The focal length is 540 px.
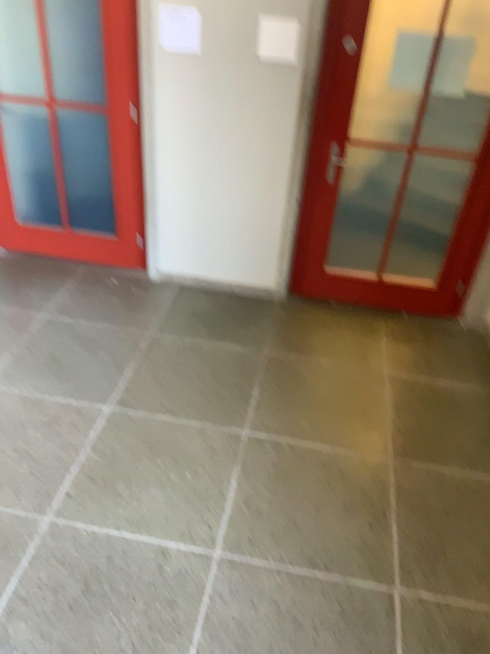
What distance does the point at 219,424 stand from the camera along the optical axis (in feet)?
9.17

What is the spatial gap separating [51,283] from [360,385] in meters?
2.20

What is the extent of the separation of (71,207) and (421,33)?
245 centimetres

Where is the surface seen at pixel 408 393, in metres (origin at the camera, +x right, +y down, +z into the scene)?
(0.93, 0.42, 3.09)

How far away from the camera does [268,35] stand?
2.94m

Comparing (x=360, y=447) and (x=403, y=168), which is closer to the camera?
(x=360, y=447)

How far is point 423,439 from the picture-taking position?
281 cm

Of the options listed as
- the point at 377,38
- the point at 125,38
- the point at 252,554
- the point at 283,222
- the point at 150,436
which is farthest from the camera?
the point at 283,222

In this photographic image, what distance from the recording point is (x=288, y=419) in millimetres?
2859

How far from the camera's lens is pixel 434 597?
2.13 m

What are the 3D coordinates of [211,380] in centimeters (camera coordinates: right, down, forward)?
(-18, 34, 306)

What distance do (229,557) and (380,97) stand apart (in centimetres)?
254

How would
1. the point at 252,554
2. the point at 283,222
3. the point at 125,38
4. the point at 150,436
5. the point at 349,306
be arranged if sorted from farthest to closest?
the point at 349,306 → the point at 283,222 → the point at 125,38 → the point at 150,436 → the point at 252,554

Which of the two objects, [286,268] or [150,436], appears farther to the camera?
[286,268]

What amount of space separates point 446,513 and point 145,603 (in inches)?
53.3

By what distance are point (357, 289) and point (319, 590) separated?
2142 millimetres

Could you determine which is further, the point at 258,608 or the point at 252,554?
the point at 252,554

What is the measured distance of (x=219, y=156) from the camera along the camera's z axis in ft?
11.1

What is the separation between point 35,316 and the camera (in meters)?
3.44

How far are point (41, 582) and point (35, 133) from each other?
2964 mm

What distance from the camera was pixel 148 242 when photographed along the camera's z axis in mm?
3836

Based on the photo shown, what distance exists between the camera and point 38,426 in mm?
2693

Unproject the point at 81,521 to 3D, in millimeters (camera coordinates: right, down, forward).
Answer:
(-681, 844, 2287)
